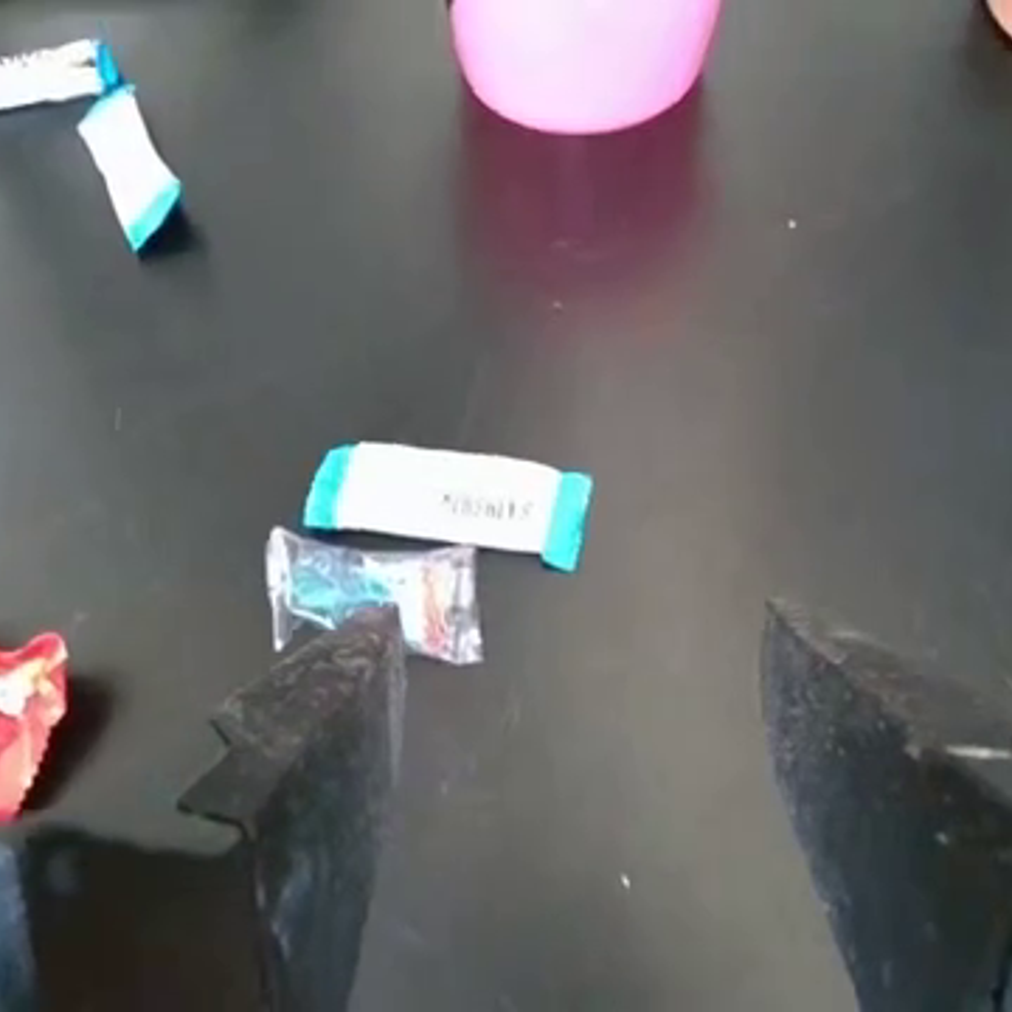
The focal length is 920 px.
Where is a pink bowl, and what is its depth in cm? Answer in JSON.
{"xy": [580, 66], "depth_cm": 36.4}
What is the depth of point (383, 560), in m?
0.299
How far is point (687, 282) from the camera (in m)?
0.356
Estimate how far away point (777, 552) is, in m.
0.300
